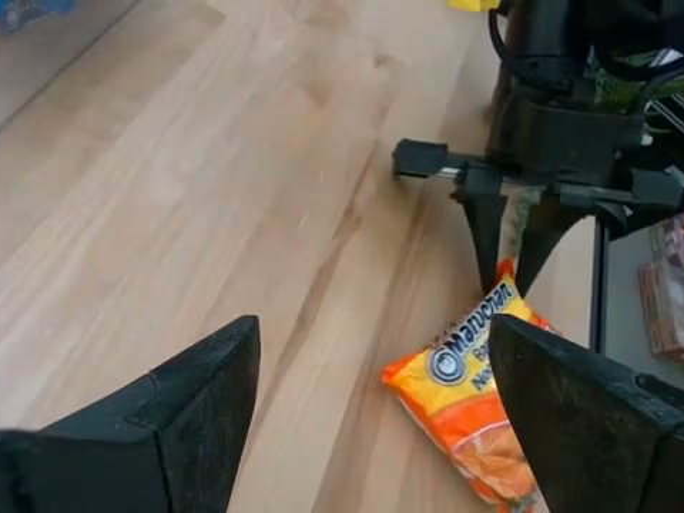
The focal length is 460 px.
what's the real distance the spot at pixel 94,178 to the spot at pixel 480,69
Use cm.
approx. 37.0 cm
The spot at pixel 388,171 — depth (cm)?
approx. 34.5 cm
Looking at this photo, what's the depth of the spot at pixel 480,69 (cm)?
approx. 45.5 cm
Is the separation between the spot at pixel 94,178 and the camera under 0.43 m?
yep
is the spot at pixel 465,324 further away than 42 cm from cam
nope
